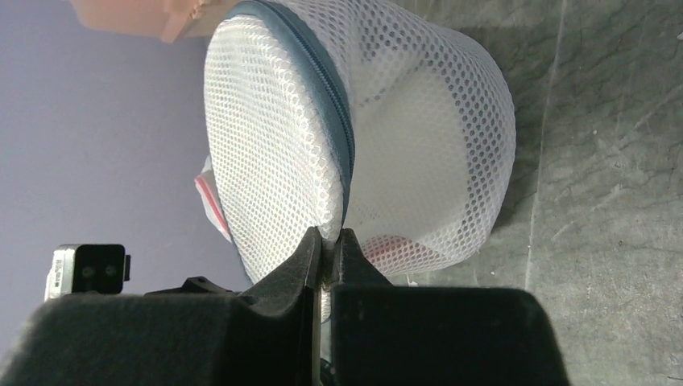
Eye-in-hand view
1. Which of pixel 507,92 or pixel 176,188 is the shorter distance from the camera?
pixel 507,92
2. Between pixel 163,237 and pixel 374,241, what's closest to the camera?
pixel 374,241
3. Please compute the straight-line distance between pixel 179,137 and pixel 561,59. In inches, please. Leave out the unit.
28.4
4. Distance of pixel 561,59 from the lens (inches)? Leave out the unit.
6.9
5. Find the depth of pixel 179,228. In inches, please. Leave out the unit.
27.7
